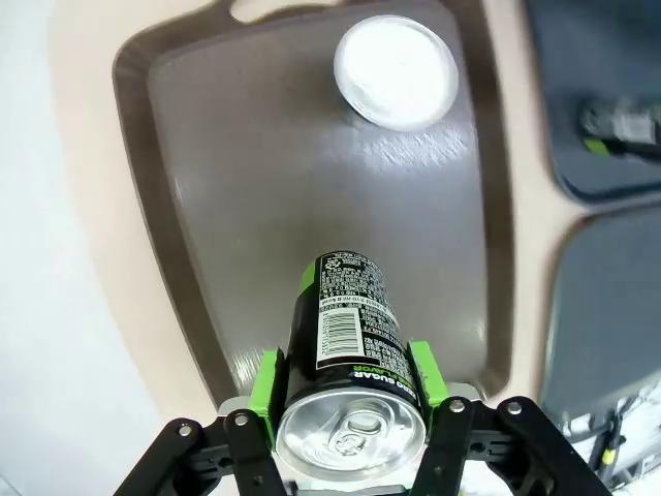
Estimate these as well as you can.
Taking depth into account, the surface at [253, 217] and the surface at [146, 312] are 14.8 cm apart.
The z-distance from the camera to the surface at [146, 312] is 32.9 cm.
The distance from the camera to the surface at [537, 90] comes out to 25.8 cm.
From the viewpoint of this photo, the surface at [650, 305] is 32.4 cm away.
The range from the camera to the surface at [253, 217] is 29.5 cm.
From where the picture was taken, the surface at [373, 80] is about 15.1 cm away.
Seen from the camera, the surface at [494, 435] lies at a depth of 9.0 cm.
